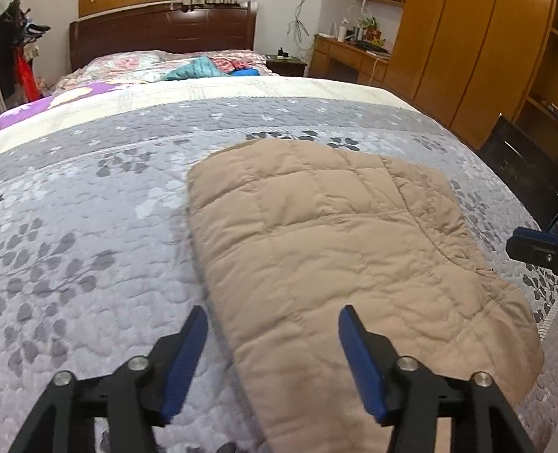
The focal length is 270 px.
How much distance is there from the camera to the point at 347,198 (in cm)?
22.0

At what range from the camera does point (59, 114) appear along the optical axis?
461 millimetres

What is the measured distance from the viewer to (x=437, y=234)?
8.43 inches

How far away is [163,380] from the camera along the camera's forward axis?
0.215 ft

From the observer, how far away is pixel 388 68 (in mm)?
1852

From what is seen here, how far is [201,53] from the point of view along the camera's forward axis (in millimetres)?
2162

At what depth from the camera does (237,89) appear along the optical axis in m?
0.584

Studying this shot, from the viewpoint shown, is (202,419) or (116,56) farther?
(116,56)

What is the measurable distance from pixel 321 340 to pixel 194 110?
0.468m

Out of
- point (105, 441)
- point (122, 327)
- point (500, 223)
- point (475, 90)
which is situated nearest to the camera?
point (105, 441)

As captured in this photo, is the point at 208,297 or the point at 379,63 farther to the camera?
the point at 379,63

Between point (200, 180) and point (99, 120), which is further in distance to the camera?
point (99, 120)

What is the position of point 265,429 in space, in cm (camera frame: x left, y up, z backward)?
(0.8, -12.6, -13.5)

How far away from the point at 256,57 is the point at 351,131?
88.43 inches

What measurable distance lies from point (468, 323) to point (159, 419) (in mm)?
198

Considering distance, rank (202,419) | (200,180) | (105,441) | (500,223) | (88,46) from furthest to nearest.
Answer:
(88,46)
(500,223)
(200,180)
(202,419)
(105,441)

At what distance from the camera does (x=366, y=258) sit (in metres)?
0.181

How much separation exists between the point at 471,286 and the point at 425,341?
7.5 cm

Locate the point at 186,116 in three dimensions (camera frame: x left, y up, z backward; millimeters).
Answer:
(167, 205, -451)

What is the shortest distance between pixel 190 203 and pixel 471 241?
286 millimetres

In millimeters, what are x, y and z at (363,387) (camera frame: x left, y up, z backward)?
(-29, -54, -77)

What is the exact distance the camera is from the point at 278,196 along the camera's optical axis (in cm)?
22.4

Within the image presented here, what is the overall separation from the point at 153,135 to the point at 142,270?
25.5 cm
